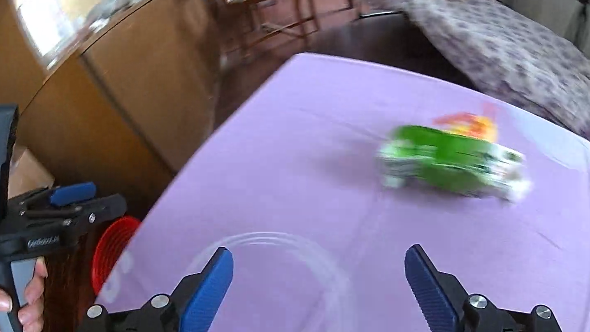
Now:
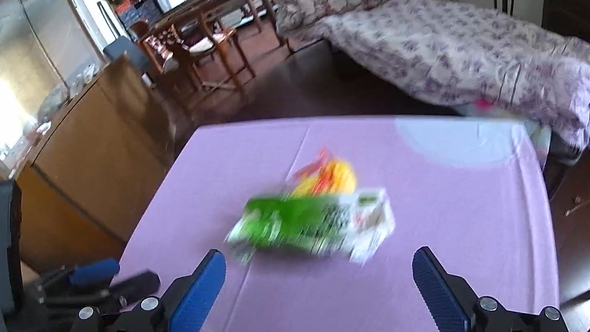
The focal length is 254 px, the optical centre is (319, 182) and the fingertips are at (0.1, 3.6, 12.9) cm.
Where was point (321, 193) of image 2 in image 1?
[475, 138]
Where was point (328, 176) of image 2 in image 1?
[478, 125]
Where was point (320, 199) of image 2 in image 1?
[475, 142]
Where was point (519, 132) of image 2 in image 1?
out of view
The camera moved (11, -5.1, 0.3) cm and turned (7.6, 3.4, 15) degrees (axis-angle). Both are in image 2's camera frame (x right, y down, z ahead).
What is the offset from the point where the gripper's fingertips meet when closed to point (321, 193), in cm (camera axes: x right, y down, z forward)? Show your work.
Same point in image 1: (475, 138)
Lens distortion: too large to triangulate
Estimated depth ≈ 19.1 cm
Right of the camera = (x - centre x) * depth / focal length = (321 - 319) * 19.1 / 254 = 0.2 cm
Down from the camera = (y - centre y) * depth / focal length = (193 - 182) * 19.1 / 254 = 0.8 cm
Offset = (right, down, depth) - fingertips = (0.2, 0.8, 19.1) - (0.1, 3.6, 12.9) = (0.1, -2.8, 6.2) cm
Between the fingers? no
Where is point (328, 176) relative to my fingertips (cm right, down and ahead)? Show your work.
Same point in image 1: (478, 125)
Lens distortion: too large to triangulate
Estimated depth ≈ 20.1 cm
Right of the camera = (x - centre x) * depth / focal length = (328 - 319) * 20.1 / 254 = 0.7 cm
Down from the camera = (y - centre y) * depth / focal length = (176 - 182) * 20.1 / 254 = -0.5 cm
Offset = (right, down, depth) - fingertips = (0.7, -0.5, 20.1) - (0.1, 3.6, 12.9) = (0.6, -4.1, 7.2) cm
Between the fingers? no
